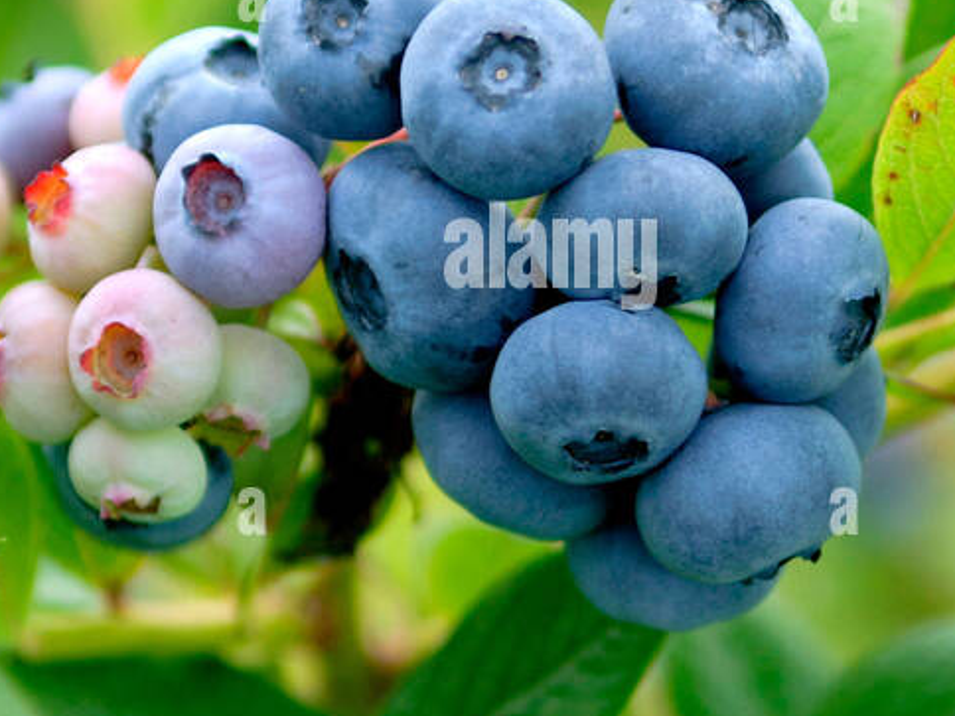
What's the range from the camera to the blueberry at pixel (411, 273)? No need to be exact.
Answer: 23 cm
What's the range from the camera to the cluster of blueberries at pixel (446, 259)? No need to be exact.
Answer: 23 cm
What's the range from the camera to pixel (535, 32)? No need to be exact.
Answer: 22 cm
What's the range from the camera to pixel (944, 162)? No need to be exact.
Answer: 24 cm
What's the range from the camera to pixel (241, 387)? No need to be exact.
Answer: 24 cm
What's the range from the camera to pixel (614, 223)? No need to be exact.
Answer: 23 cm
